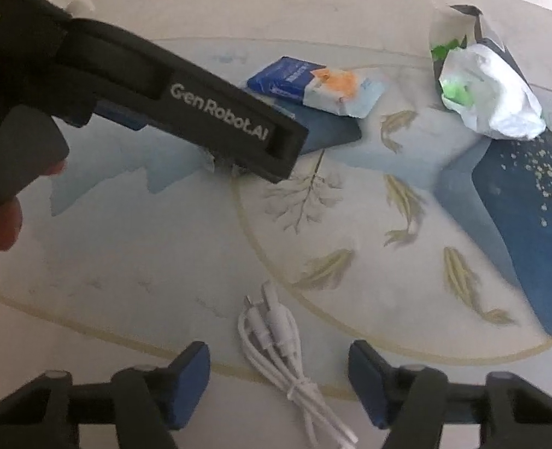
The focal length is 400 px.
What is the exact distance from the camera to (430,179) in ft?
0.753

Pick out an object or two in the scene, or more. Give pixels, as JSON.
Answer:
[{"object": "coiled white cable", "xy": [285, 358]}]

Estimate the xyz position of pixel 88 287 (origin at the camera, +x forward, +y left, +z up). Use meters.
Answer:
(0.194, 0.097, -0.031)

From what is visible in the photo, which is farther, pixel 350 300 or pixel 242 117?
pixel 350 300

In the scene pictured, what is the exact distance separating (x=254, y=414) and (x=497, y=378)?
4.06 inches

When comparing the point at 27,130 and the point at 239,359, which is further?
the point at 239,359

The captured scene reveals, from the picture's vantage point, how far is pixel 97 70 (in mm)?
102

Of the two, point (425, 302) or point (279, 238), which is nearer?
point (425, 302)

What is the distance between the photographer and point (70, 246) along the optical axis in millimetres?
212

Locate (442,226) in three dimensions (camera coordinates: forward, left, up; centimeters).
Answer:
(20.7, -9.0, 0.0)

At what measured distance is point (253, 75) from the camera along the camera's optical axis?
310 mm

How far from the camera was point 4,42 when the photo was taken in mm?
83

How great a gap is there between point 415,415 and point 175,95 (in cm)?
10.2

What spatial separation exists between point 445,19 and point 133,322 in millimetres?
295

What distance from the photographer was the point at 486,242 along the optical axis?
0.199 metres

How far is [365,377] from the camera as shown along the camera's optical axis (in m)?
0.112

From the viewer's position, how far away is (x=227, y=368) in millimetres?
165

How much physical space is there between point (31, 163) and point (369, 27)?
1.122 ft
